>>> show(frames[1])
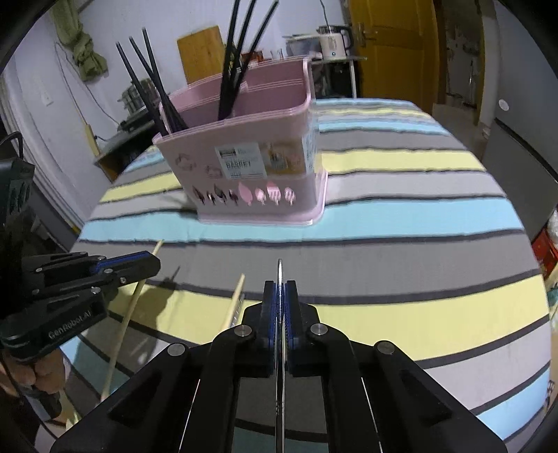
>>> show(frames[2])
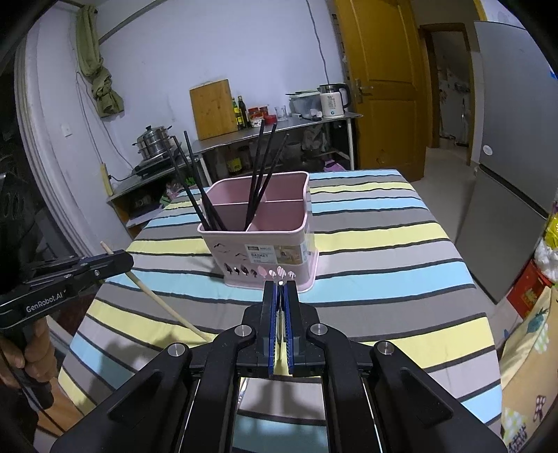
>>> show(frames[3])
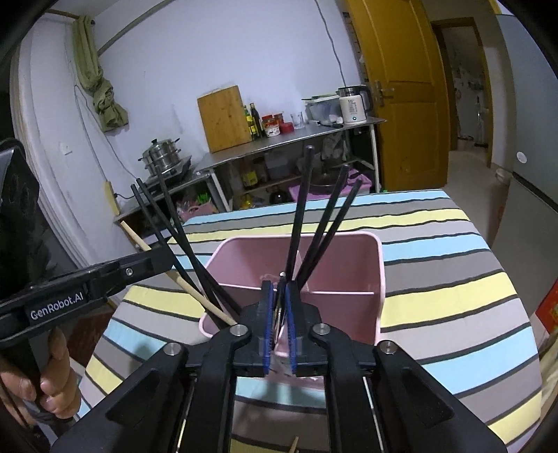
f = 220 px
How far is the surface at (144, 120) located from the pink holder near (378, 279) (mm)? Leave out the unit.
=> 1757
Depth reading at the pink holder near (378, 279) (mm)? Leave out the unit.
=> 134
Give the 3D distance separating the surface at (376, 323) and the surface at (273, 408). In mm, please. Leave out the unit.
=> 155
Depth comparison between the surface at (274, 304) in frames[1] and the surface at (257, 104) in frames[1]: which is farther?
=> surface at (257, 104) in frames[1]
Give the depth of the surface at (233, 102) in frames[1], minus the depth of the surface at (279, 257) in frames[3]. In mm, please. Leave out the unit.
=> -47
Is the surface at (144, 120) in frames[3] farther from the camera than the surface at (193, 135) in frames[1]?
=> Yes
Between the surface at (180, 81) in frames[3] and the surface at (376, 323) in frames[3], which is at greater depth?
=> surface at (180, 81) in frames[3]
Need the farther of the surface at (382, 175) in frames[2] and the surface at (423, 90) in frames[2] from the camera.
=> surface at (423, 90) in frames[2]
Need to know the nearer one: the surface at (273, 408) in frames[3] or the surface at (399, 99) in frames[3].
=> surface at (273, 408) in frames[3]
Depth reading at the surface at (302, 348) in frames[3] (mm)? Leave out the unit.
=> 71
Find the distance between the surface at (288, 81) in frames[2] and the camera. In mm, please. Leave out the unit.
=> 1379
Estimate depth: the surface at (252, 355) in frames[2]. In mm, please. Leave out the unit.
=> 67
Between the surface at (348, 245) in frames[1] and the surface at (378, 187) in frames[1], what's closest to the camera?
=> surface at (348, 245) in frames[1]
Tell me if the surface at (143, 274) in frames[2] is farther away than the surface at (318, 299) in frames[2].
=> Yes
